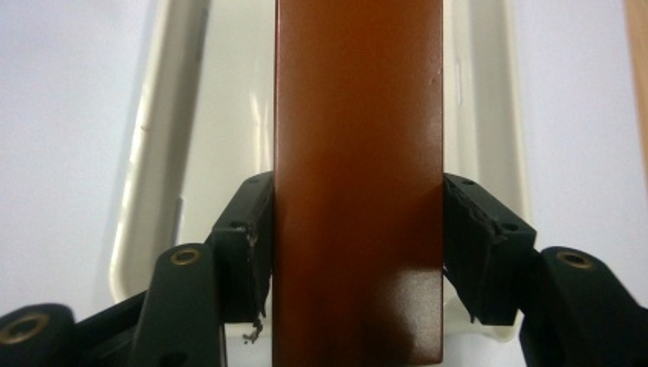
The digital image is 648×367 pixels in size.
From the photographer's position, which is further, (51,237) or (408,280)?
(51,237)

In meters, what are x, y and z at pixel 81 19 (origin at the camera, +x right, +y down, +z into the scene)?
(-0.135, -0.092, 0.184)

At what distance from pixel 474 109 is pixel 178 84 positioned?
189 millimetres

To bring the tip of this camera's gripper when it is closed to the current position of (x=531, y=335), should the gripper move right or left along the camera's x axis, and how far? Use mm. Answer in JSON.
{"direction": "right", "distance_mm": 33}

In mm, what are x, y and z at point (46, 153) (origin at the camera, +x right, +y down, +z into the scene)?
(-141, -15, 168)

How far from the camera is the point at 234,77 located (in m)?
0.198

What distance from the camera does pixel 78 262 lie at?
0.163 metres

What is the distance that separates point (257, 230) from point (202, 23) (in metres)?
0.173

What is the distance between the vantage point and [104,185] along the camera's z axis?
17.2cm

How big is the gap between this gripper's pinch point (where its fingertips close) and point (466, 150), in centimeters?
14.4

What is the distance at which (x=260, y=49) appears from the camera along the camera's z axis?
0.671 feet

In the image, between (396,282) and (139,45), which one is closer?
(396,282)

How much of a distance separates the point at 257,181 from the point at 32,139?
151mm

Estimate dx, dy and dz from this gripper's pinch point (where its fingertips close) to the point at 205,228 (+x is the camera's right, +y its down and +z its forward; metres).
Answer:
(-0.072, 0.018, 0.067)

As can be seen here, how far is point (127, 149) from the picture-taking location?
0.582ft

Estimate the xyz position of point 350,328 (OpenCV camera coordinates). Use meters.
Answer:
(0.007, 0.037, 0.085)

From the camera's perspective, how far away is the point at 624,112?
27.3cm

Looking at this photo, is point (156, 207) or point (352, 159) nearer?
point (352, 159)

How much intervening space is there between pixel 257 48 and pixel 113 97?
86mm

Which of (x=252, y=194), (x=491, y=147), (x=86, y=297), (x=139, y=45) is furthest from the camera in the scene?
(x=491, y=147)

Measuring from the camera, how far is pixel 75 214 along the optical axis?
0.546 ft

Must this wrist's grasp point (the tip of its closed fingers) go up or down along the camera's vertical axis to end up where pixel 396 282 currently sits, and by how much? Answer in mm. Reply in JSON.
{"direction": "down", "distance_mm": 19}

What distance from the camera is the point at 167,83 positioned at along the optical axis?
0.551 ft

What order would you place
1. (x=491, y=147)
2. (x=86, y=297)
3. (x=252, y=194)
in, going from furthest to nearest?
(x=491, y=147), (x=86, y=297), (x=252, y=194)

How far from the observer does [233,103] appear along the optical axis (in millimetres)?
195

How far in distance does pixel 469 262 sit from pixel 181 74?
176 mm

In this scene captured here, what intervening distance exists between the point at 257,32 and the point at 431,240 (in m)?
0.175
